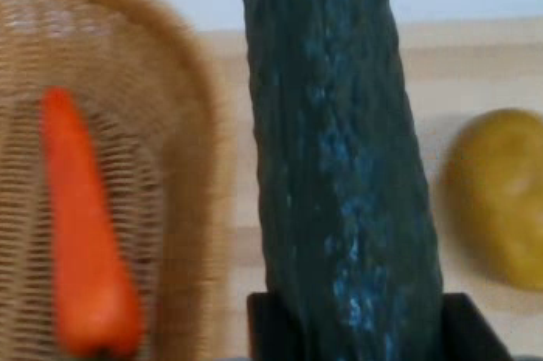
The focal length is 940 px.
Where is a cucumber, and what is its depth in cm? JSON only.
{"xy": [335, 123], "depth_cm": 16.9}
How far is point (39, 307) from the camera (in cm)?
47.5
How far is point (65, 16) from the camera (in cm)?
53.1
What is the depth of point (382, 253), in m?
0.163
